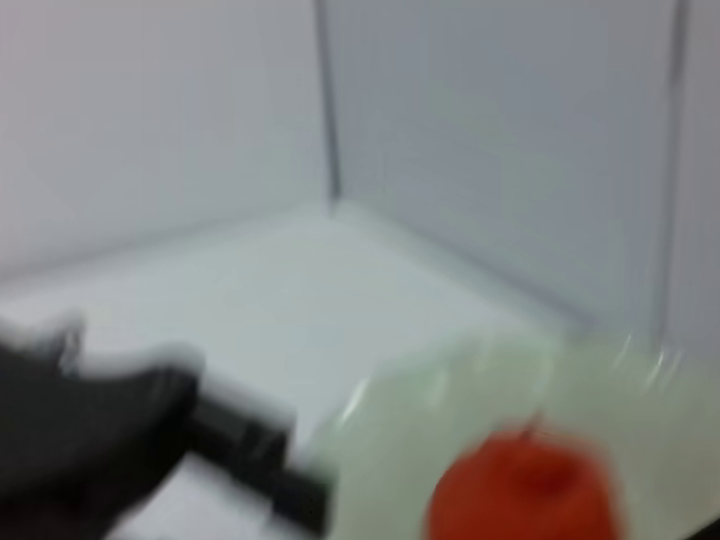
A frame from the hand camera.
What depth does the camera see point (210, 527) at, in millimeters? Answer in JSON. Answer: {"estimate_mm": 537}
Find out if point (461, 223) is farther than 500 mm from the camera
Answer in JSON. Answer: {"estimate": true}
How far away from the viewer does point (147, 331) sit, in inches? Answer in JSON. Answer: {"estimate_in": 31.0}
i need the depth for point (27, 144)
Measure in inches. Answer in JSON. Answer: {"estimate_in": 31.8}
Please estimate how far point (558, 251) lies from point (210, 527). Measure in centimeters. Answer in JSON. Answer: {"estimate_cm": 27.9}
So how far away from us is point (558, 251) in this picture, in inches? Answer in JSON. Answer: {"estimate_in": 25.4}
